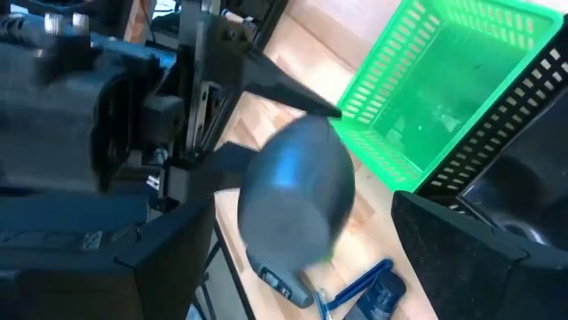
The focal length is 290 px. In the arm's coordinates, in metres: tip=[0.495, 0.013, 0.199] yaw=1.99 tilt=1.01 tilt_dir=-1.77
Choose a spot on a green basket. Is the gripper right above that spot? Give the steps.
Green basket: at (456, 48)
Going straight down, the gripper lands at: (493, 205)
Gap right in the picture ≈ -0.014 m
Gap up in the picture ≈ 0.141 m
Picture right, in the arm's axes = (cos(yaw), sin(yaw)) = (cos(1.99), sin(1.99)) = (-0.407, 0.913)
Picture up, in the arm's axes = (-sin(yaw), cos(yaw)) = (-0.913, -0.407)
Move = gap right × picture right + gap up × picture up = -0.014 × (-0.407, 0.913) + 0.141 × (-0.913, -0.407) = (-0.123, -0.070) m
New position = tip + move = (0.495, 0.013) + (-0.123, -0.070) = (0.372, -0.057) m
Distance to move = √((-0.123)² + (-0.070)²) = 0.142 m
Lined up (within 0.02 m)? 0.142 ≥ 0.02, so no
